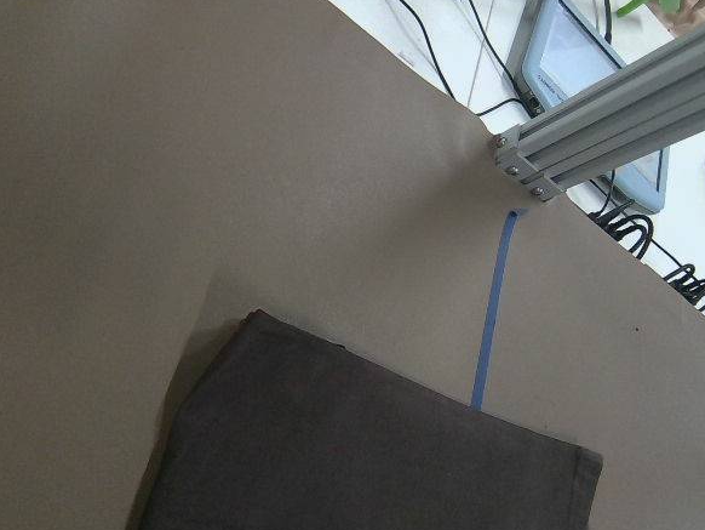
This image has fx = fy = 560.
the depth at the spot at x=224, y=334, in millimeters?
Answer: ~303 mm
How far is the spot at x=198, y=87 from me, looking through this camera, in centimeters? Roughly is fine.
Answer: ~33 cm
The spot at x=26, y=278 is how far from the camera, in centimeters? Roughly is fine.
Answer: ~26 cm
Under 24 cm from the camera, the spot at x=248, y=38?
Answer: No
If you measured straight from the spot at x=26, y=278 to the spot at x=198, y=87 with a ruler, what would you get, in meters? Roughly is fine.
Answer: ~0.15 m
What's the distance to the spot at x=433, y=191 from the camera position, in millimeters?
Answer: ~426 mm
